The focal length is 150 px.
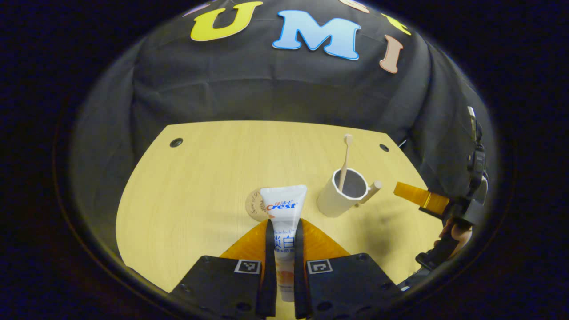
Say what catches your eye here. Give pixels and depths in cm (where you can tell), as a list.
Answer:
- glossy white plastic toothpaste tube [283,213]: 12.6 cm
- pale wooden bench [200,186]: 35.0 cm
- slim beige toothbrush [345,160]
- white faceted cup [339,196]

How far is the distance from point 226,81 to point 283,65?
0.918 feet

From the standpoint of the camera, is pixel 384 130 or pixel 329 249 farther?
pixel 384 130

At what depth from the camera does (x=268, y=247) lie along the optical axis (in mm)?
90

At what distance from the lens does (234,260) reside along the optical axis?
0.066m

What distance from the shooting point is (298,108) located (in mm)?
692

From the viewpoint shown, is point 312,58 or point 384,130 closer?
point 312,58

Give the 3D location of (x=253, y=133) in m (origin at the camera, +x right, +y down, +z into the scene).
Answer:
(-0.124, -0.132, 0.539)

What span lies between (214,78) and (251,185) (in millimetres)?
602

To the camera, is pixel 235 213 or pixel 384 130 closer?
pixel 235 213

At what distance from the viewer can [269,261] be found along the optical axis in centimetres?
7.4

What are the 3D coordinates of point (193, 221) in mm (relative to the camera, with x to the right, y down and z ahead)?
(-231, 167, 278)

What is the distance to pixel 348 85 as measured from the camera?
593mm

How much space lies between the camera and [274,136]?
541 millimetres

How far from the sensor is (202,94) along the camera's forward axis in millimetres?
556

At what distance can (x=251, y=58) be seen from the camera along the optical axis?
472 millimetres

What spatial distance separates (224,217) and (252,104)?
597 millimetres

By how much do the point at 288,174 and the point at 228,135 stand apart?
0.960 ft
